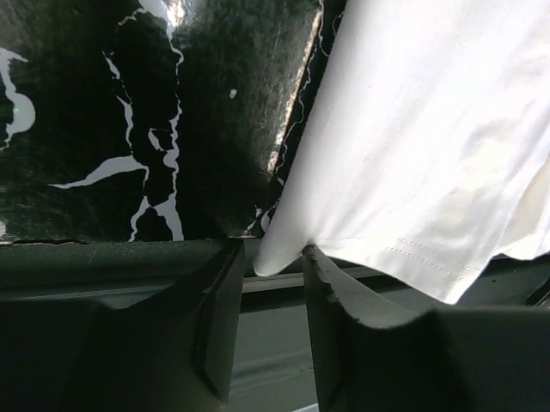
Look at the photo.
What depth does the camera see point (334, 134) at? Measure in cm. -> 11.0 centimetres
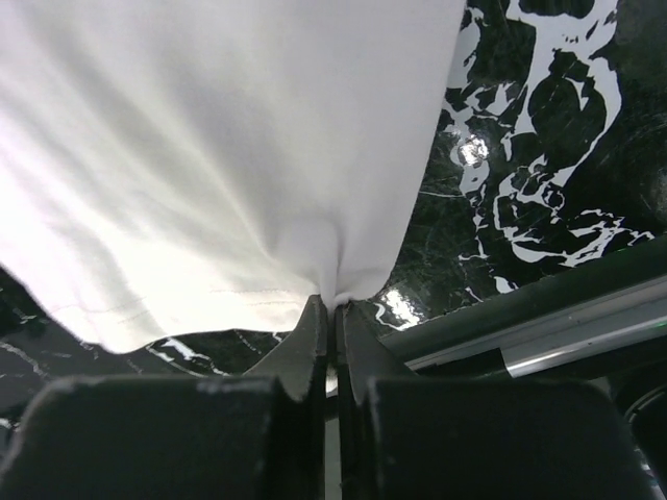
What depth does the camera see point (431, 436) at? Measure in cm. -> 3.2 centimetres
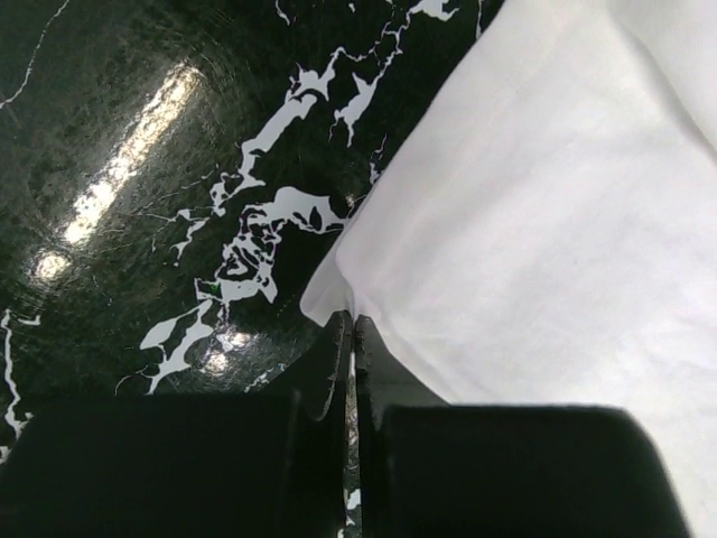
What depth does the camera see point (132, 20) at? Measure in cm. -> 12.3 centimetres
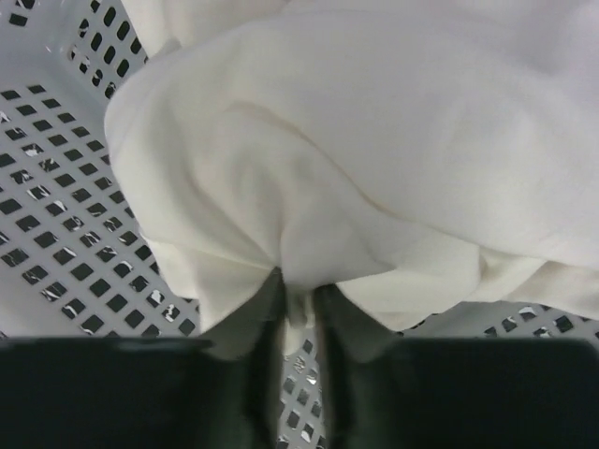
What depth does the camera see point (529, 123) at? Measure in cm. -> 10.8 centimetres
